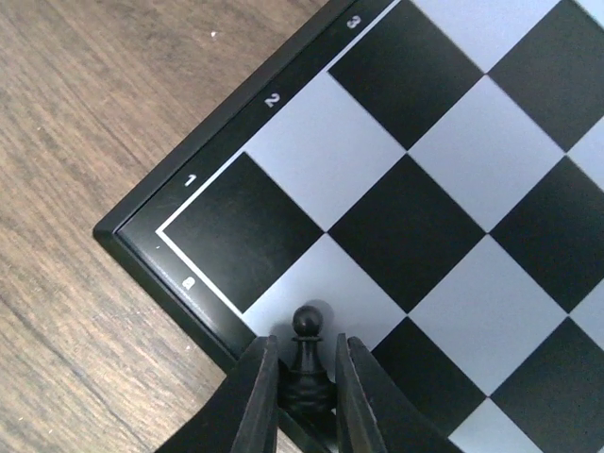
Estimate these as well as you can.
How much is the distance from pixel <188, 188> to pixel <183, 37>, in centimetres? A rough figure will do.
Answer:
About 5 cm.
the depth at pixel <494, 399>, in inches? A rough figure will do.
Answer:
About 4 in.
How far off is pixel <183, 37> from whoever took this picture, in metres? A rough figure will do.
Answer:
About 0.12 m.
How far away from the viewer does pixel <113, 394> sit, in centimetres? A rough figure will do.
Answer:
About 12 cm.
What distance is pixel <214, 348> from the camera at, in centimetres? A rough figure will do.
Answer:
About 10 cm.
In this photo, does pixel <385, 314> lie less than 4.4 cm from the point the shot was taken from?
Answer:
No.
